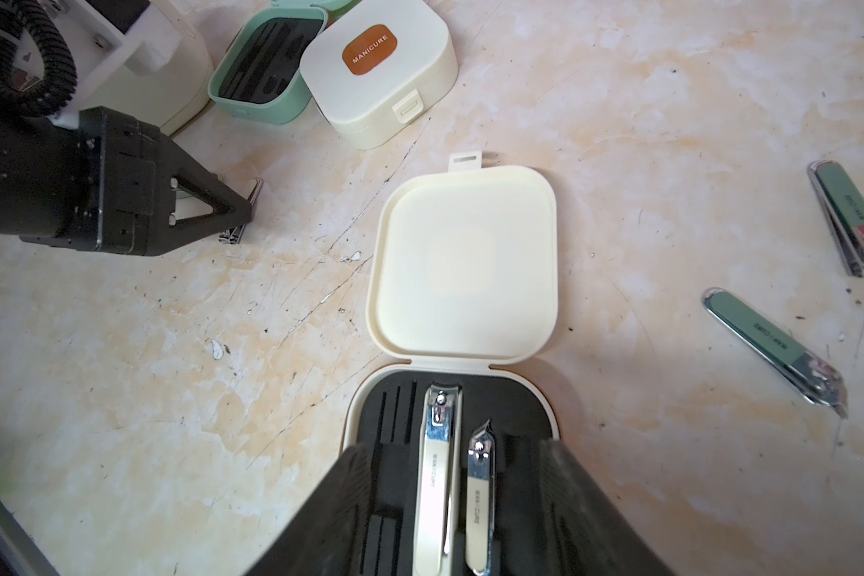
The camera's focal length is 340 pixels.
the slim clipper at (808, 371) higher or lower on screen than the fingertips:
Higher.
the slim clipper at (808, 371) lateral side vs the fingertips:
Right.
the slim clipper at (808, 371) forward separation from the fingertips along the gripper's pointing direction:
5.0 centimetres.
